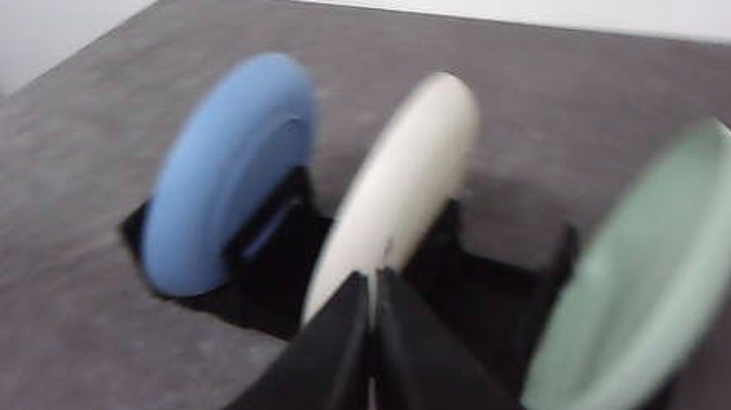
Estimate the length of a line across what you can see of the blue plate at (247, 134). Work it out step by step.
Actual span ≈ 18.6 cm
Opposite edges: (150, 283), (299, 66)
Span in pixels = √((299 − 150)² + (283 − 66)²) = 263 px
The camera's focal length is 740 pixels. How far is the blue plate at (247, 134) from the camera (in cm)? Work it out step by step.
Distance = focal length × actual span / span in pixels = 740 × 18.6 / 263 = 52.3 cm
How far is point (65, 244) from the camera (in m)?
0.70
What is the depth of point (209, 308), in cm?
58.6
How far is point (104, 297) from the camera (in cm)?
63.3
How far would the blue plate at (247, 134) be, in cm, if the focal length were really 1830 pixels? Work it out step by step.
Distance = focal length × actual span / span in pixels = 1830 × 18.6 / 263 = 129.4 cm
